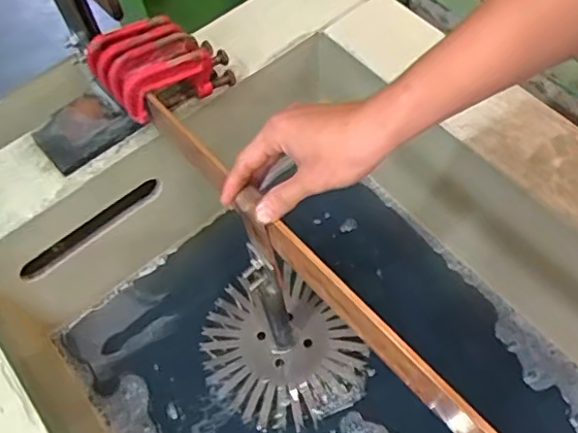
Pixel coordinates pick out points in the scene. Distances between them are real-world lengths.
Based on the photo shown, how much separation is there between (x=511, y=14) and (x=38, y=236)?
1.727 ft

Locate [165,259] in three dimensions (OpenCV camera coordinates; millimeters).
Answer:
(-171, 59, 842)

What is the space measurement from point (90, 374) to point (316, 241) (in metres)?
0.339

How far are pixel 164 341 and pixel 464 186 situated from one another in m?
0.549

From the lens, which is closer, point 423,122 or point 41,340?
point 423,122

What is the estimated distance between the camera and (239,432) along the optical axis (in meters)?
0.736

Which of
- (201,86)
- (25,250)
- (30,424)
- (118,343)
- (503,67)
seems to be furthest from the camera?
(118,343)

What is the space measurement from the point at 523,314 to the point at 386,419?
0.218 m

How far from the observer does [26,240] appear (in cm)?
65.0

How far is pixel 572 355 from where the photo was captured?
73.2 centimetres

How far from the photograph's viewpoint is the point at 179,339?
3.296 ft

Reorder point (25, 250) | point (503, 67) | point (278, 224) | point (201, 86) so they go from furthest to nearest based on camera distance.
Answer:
point (25, 250) → point (201, 86) → point (278, 224) → point (503, 67)

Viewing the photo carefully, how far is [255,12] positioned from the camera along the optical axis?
0.749 metres

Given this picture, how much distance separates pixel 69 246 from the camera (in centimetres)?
70.7

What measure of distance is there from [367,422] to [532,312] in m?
0.246

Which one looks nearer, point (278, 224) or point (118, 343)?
point (278, 224)

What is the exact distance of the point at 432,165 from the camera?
0.730 metres

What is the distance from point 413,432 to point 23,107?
2.025 ft

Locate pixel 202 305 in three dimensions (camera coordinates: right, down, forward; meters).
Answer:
(-0.143, 0.148, 1.011)

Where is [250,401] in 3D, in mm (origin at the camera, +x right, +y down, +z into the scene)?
(-47, 227, 752)

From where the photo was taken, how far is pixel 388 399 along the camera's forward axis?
736 mm

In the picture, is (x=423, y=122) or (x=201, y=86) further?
(x=201, y=86)

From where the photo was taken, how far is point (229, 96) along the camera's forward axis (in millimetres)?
697
